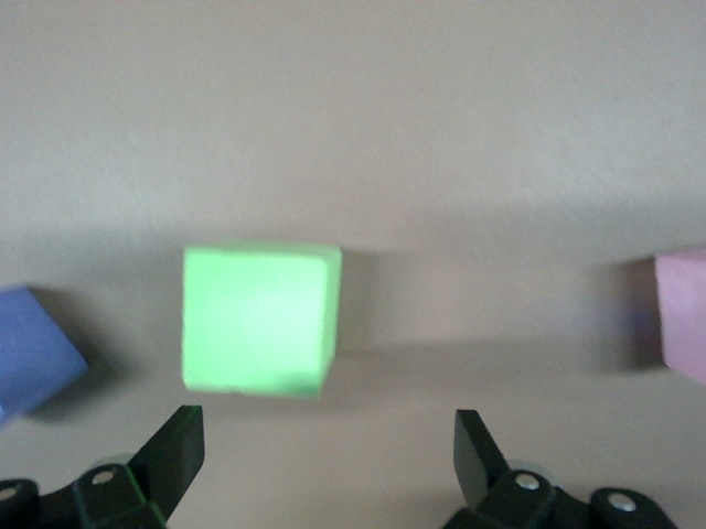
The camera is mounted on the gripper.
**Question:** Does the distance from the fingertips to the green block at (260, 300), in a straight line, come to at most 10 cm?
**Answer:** yes

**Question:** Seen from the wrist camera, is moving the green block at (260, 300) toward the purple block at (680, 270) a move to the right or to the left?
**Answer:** right

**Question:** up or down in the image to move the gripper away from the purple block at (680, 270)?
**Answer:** down

